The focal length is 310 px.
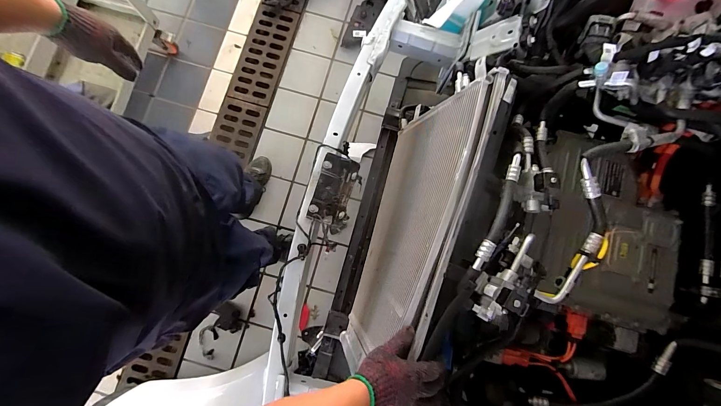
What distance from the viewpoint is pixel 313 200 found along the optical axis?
0.680 m

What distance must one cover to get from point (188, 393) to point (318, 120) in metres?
1.165

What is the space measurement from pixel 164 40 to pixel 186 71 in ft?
0.451

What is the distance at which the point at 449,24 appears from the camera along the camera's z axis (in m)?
0.830

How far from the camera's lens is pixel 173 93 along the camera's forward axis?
1.389 meters

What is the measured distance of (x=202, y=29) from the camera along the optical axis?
142.9 cm

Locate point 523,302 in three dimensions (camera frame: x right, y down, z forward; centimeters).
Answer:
(26.5, 16.2, 50.6)

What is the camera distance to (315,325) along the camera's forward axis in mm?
1288

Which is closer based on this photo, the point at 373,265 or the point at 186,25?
the point at 373,265

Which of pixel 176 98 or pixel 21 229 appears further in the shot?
pixel 176 98

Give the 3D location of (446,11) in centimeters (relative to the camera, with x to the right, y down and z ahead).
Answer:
(21.3, -47.6, 77.2)

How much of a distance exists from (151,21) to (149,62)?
7.99 inches

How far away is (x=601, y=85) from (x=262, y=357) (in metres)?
1.354

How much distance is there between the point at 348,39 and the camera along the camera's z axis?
4.688 feet

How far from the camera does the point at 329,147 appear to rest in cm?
70.6

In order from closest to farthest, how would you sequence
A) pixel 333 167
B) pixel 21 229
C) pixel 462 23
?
pixel 21 229 → pixel 333 167 → pixel 462 23

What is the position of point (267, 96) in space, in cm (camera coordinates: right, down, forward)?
(-42.0, -48.4, 141.0)

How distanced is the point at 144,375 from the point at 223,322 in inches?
15.61

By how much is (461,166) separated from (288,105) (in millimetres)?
1031

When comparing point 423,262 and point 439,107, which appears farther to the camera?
point 439,107

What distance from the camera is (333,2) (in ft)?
4.740

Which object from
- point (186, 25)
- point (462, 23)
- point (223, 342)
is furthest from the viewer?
point (186, 25)

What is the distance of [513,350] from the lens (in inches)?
27.52
